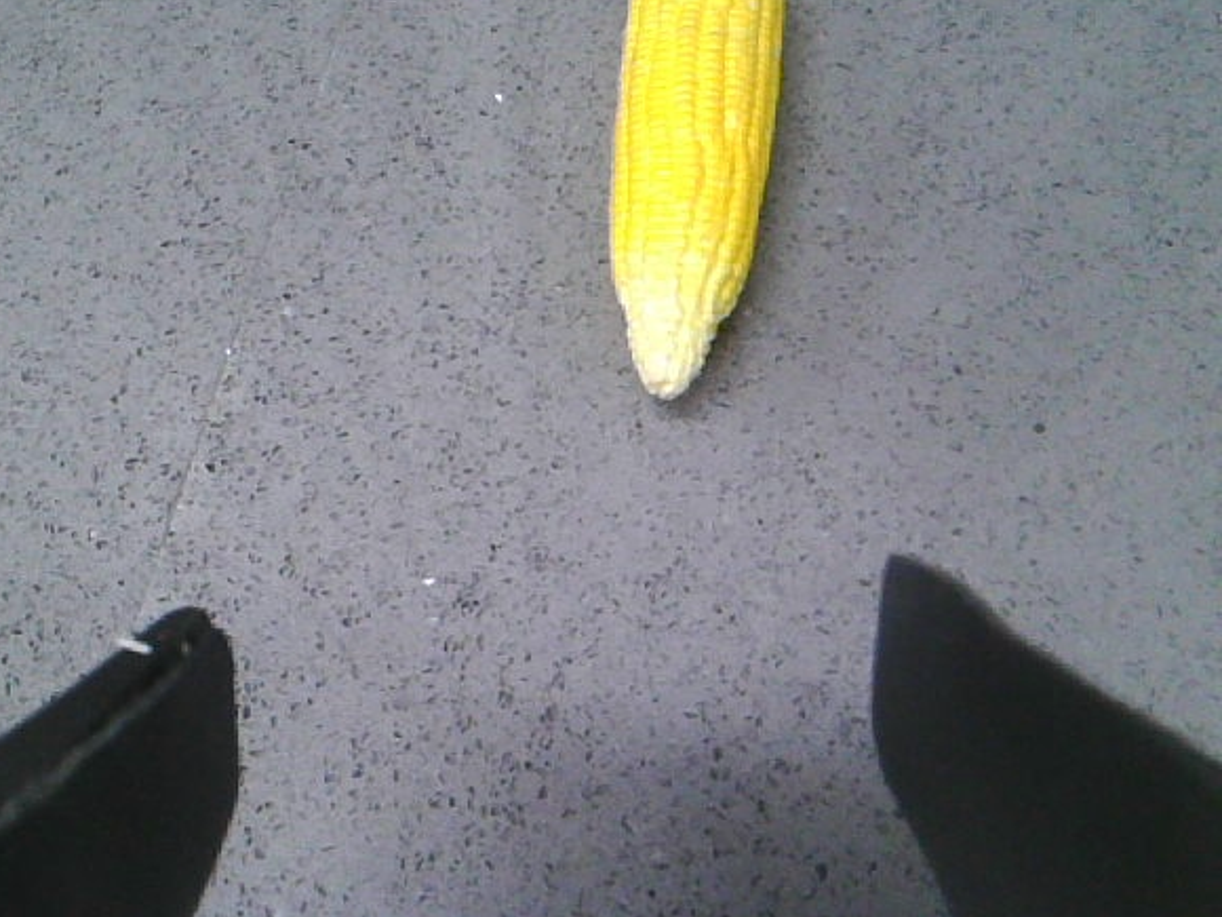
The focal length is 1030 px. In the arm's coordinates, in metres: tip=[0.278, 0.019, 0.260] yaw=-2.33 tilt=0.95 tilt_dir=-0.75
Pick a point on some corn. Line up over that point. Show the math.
Corn: at (700, 79)
Where the gripper would land: (581, 890)
Error right in the image ≈ 0.044 m
Error up in the image ≈ 0.211 m
Image right, in the arm's axes = (cos(yaw), sin(yaw)) = (cos(-2.33), sin(-2.33)) = (-0.688, -0.725)
Image up, in the arm's axes = (-sin(yaw), cos(yaw)) = (0.725, -0.688)
Move = error right · image right + error up · image up = 0.044 · (-0.688, -0.725) + 0.211 · (0.725, -0.688) = (0.123, -0.177) m
Goal = tip + move = (0.278, 0.019) + (0.123, -0.177) = (0.401, -0.158) m
Length of the move = √(0.123² + (-0.177)²) = 0.216 m
Already lined up (within 0.02 m)? 0.216 ≥ 0.02, so no
